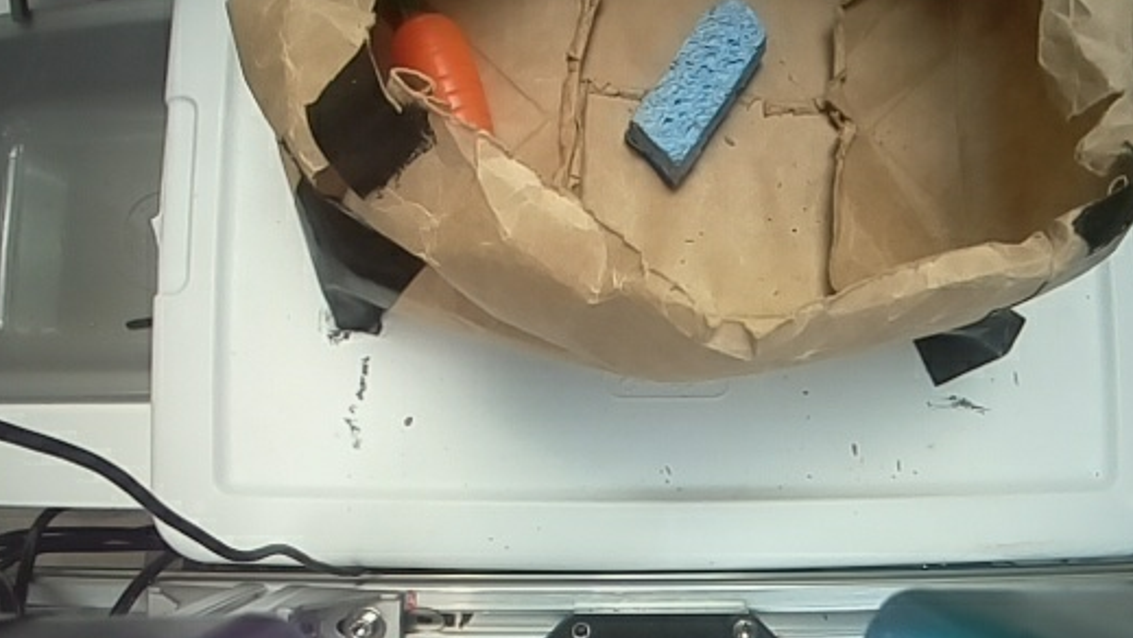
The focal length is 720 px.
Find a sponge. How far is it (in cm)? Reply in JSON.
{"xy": [697, 88], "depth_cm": 26.7}
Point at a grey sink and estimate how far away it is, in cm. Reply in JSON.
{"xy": [25, 202], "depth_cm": 36.3}
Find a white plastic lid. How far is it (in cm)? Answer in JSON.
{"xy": [669, 464], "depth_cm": 27.5}
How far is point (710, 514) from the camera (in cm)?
27.4
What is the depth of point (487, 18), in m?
0.284
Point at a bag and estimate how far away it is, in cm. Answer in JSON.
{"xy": [623, 289], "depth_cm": 15.4}
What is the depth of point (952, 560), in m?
0.271
